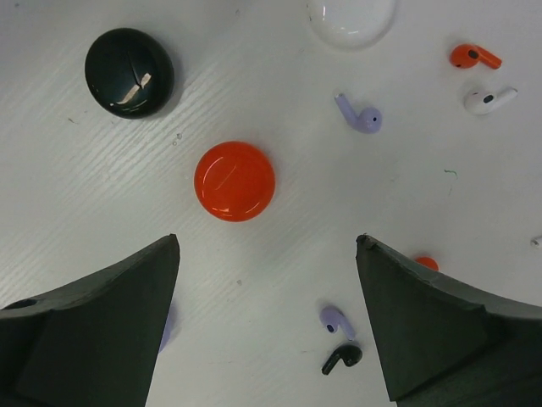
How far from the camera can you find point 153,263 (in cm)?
11.7

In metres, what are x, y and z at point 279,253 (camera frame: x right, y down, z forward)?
(0.006, 0.033, 0.225)

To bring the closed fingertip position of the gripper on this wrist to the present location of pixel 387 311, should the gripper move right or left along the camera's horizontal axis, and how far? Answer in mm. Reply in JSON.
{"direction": "right", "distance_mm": 41}

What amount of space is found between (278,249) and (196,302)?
0.068 meters

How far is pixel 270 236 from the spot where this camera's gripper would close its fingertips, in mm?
73

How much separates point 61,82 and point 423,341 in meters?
0.228

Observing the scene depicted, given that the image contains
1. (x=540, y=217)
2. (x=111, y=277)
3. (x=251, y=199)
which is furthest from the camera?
(x=540, y=217)

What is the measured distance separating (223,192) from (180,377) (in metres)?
0.150

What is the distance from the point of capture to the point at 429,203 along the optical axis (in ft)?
0.719

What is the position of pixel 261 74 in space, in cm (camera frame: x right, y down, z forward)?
(-0.6, -7.9, 20.0)

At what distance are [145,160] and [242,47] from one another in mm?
92

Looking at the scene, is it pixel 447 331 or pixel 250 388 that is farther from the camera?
pixel 250 388

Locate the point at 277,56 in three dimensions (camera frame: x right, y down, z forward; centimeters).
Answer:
(0.4, -8.9, 19.7)

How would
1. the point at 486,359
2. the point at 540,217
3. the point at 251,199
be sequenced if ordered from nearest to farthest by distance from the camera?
the point at 486,359
the point at 251,199
the point at 540,217

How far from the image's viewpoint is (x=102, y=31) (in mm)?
192

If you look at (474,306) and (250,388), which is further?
(250,388)

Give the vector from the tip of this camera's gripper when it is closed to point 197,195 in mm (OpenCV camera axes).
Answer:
(-42, -22, 48)

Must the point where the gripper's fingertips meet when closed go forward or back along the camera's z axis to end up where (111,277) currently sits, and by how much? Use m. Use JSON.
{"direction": "back", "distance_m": 0.055}

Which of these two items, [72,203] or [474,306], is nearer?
[474,306]

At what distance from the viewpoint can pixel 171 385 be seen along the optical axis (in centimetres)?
24.5

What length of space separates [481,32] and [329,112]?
0.334 ft

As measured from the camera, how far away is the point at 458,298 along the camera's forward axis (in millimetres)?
78

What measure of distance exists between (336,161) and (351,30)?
0.246ft

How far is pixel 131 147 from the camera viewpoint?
207 millimetres

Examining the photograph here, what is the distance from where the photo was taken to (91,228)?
0.217 meters

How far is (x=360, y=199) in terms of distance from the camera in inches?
8.57

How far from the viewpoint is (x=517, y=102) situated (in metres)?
0.206
